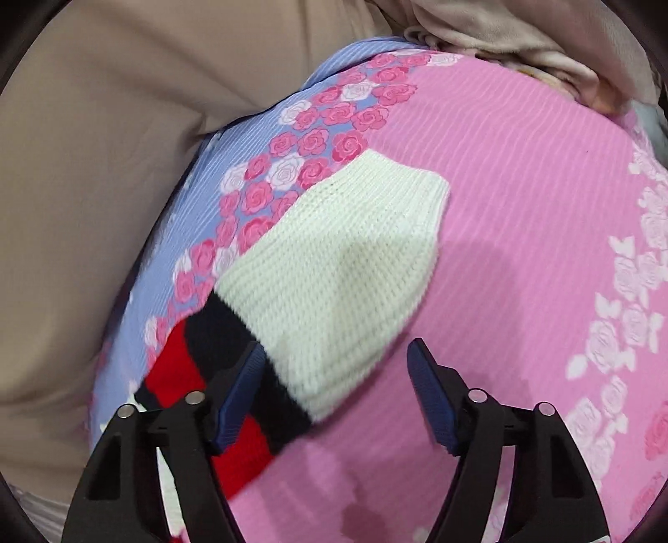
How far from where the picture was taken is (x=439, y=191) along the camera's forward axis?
0.103 meters

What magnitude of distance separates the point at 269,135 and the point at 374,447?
208 millimetres

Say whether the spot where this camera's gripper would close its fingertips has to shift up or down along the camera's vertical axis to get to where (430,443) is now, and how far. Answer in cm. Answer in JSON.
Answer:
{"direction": "down", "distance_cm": 2.4}

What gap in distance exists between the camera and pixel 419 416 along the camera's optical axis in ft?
0.272

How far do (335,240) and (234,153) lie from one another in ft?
0.464

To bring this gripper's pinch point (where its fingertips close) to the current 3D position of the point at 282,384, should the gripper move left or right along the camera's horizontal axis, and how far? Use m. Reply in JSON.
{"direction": "left", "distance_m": 0.023}

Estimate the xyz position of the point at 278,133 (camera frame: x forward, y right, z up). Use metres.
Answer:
(0.168, -0.042, 0.110)

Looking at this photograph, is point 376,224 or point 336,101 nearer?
point 376,224

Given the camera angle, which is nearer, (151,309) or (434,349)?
(434,349)

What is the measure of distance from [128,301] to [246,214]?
7.98 inches

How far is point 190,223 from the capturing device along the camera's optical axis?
0.187 metres

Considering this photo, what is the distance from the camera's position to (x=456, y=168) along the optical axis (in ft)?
0.334

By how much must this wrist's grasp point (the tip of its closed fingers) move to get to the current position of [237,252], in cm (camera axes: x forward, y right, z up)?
(2.2, -6.1, 5.4)

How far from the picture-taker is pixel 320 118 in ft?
0.500

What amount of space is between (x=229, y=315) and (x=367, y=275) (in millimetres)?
70

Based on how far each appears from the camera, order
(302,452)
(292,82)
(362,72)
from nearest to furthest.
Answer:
(302,452) → (362,72) → (292,82)

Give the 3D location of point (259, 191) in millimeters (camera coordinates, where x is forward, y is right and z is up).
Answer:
(158, -49, 59)

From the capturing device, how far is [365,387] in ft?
0.309

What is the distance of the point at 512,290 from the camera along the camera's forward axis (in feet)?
0.259

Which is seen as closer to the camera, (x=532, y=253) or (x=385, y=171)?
(x=532, y=253)

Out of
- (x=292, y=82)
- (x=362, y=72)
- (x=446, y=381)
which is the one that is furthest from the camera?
(x=292, y=82)

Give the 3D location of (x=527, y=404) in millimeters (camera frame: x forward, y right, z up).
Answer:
(65, 69, -44)

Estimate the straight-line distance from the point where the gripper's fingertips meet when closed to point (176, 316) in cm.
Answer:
12.7

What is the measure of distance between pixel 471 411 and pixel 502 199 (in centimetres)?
8.4

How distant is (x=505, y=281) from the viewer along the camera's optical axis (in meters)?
0.081

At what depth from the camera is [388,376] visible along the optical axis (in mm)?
93

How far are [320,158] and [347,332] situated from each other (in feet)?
0.341
